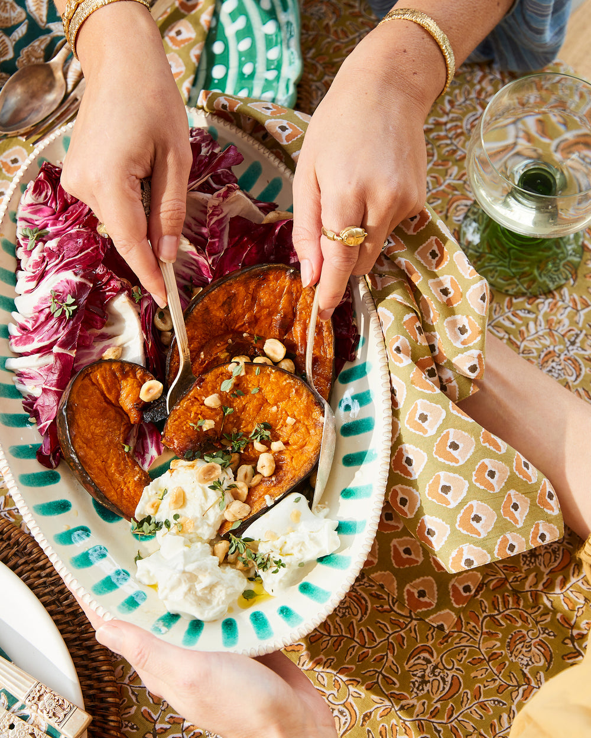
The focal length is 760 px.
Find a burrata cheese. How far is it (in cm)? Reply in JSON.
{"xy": [191, 578], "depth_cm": 50.2}
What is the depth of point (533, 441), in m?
0.617
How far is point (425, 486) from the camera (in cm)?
54.3
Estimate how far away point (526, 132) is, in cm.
65.9
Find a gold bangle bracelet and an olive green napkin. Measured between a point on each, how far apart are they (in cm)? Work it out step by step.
Gold bangle bracelet: pixel (431, 32), depth ≈ 54.8 cm
Olive green napkin: pixel (432, 431), depth ≈ 53.9 cm
Gap in the image plane ≈ 28.6 cm
Depth gap = 54.8 - 53.9 = 0.9 cm
Total distance = √(gap in the image plane² + depth gap²) = √(28.6² + 0.9²) = 28.6 cm
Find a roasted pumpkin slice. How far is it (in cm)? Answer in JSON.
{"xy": [251, 425], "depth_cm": 56.0}
